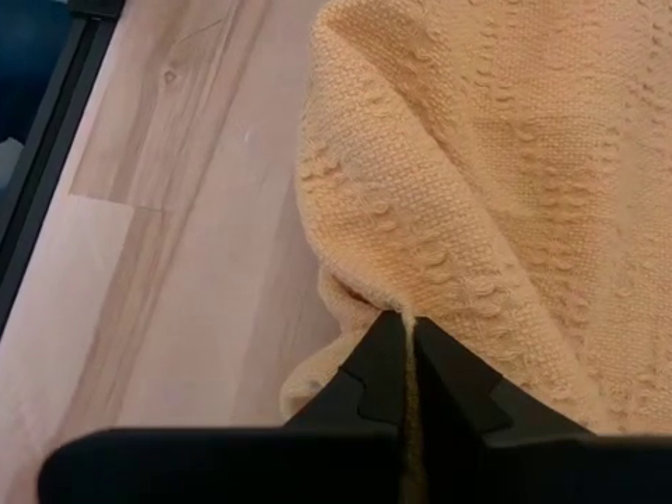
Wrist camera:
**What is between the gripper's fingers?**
An edge of the light orange cloth

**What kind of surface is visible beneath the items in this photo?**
It is a light wood-grain surface with visible plank patterns.

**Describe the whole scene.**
A black gripper at the bottom of the view pinches the edge of a textured, light orange cloth. The cloth lies folded and rumpled over a pale wood-grain surface. A black bar runs along the left side, with a dark blue area beyond it.

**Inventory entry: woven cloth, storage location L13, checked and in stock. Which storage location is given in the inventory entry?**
The storage location given is L13.

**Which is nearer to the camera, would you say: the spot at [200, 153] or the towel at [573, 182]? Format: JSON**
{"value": "towel at [573, 182]"}

